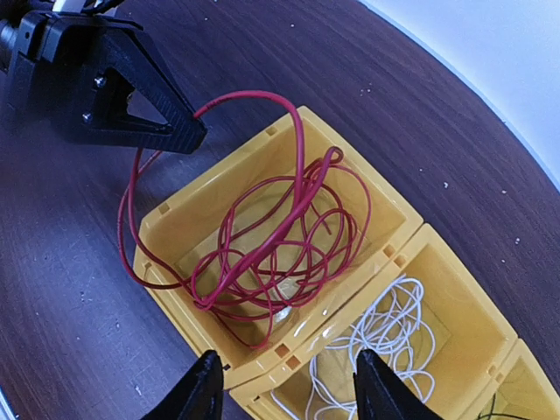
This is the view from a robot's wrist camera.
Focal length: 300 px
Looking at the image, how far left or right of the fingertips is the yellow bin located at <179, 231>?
7.8 centimeters to the left
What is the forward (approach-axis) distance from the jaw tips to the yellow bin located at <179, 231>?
11.9 centimeters
